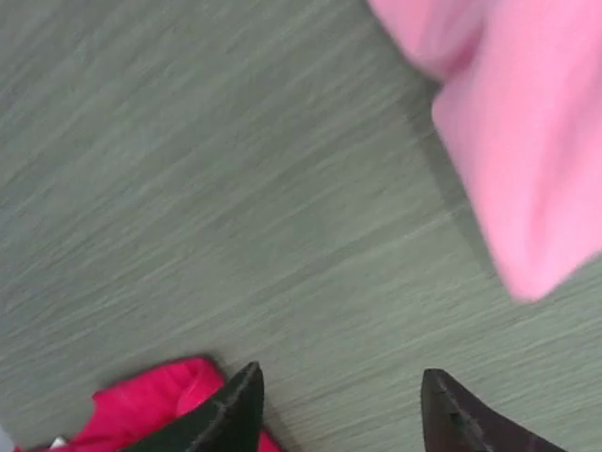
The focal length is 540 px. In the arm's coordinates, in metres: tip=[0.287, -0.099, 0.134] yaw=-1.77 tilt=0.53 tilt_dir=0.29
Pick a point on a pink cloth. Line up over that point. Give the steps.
Pink cloth: at (598, 93)
Going straight down, the gripper lands at: (416, 248)
Error right in the image: about 0.069 m
Error up in the image: about 0.071 m
Image right, in the arm's axes = (cos(yaw), sin(yaw)) = (cos(-1.77), sin(-1.77)) = (-0.198, -0.980)
Image up, in the arm's axes = (-sin(yaw), cos(yaw)) = (0.980, -0.198)
Move = error right * image right + error up * image up = 0.069 * (-0.198, -0.980) + 0.071 * (0.980, -0.198) = (0.056, -0.082) m
New position = tip + move = (0.287, -0.099) + (0.056, -0.082) = (0.343, -0.181) m
Distance to move = sqrt(0.056^2 + (-0.082)^2) = 0.099 m
Lined up to begin with (within 0.02 m)? 0.099 >= 0.02, so no
